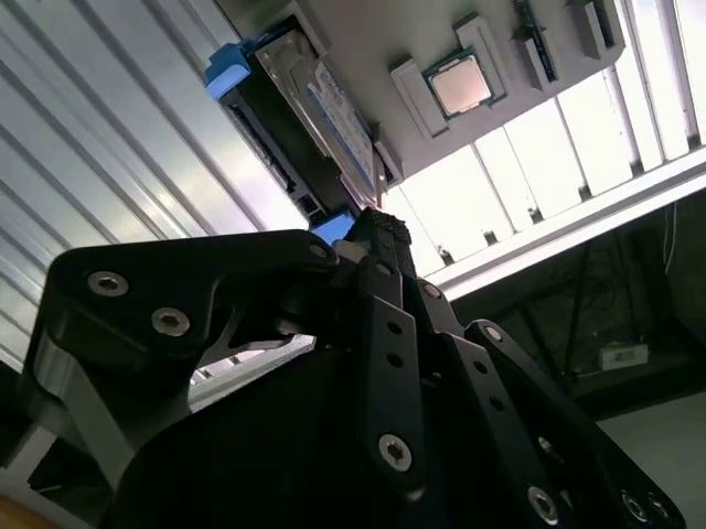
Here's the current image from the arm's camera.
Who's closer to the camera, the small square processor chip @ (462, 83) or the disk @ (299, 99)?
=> the disk
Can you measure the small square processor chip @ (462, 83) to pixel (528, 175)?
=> 3.8 inches
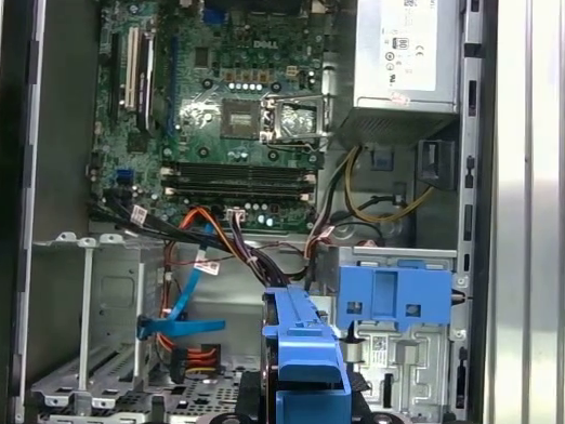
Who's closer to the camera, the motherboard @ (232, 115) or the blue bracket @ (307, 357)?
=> the blue bracket
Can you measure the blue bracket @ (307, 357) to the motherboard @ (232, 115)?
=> 14.8 inches
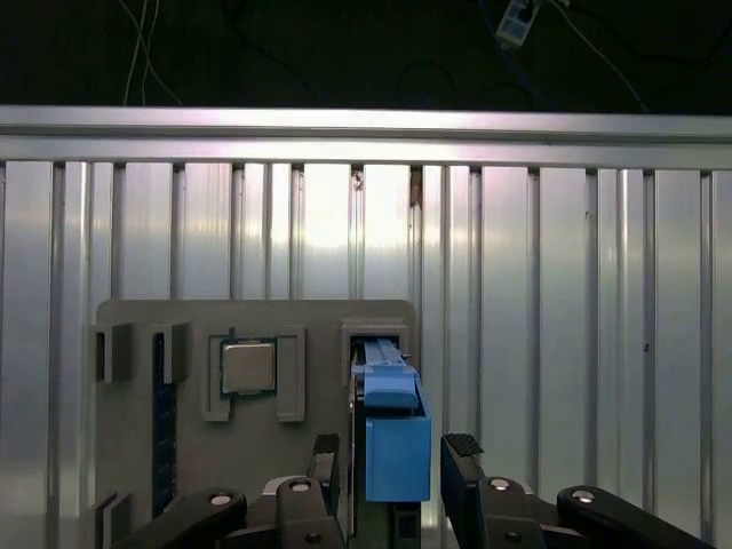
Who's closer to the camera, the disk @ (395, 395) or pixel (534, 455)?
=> the disk @ (395, 395)
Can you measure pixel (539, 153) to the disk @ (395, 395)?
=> 9.2 inches
